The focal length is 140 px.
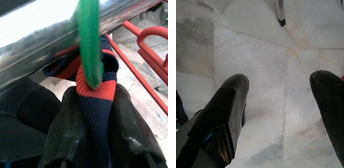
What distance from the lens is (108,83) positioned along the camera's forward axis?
0.066 meters

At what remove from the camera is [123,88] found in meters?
0.082

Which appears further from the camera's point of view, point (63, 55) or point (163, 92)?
point (163, 92)

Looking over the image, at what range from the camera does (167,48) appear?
1.064 metres

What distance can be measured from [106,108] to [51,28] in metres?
0.049

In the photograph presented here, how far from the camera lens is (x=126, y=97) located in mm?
71

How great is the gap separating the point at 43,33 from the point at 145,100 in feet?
3.017

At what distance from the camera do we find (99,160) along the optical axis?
6.3cm

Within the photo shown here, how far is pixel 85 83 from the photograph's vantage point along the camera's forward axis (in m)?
0.063

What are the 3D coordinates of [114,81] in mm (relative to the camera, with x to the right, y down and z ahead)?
(15, -1, 70)

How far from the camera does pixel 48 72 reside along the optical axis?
9.0cm

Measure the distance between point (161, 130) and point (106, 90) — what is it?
0.864 m

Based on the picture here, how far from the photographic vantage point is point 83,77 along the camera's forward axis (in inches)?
2.47

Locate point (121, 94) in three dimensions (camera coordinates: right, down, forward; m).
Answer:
(0.019, 0.006, 0.071)

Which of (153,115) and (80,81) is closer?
(80,81)

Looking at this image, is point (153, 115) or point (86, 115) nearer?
point (86, 115)

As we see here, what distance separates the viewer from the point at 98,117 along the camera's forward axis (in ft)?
0.199

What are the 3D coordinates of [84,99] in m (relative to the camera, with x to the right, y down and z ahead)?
(0.000, 0.007, 0.062)
